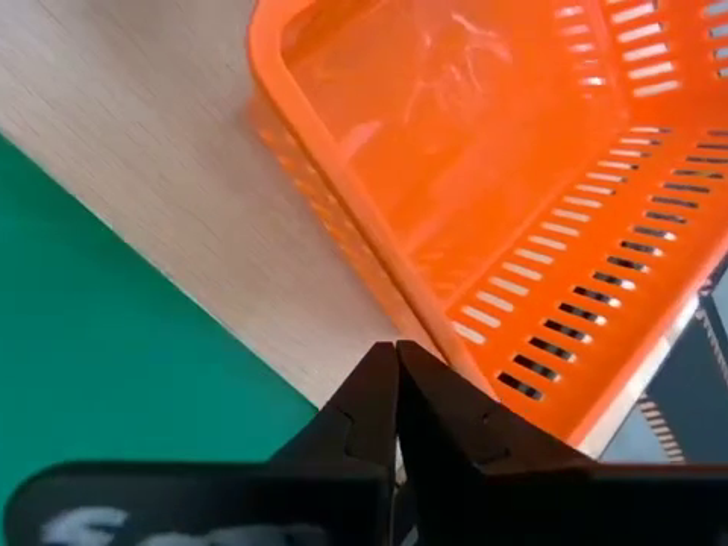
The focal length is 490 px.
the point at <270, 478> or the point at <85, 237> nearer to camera the point at <270, 478>
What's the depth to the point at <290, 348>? 0.131 meters
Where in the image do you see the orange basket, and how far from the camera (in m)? <525, 169>, 0.203 meters
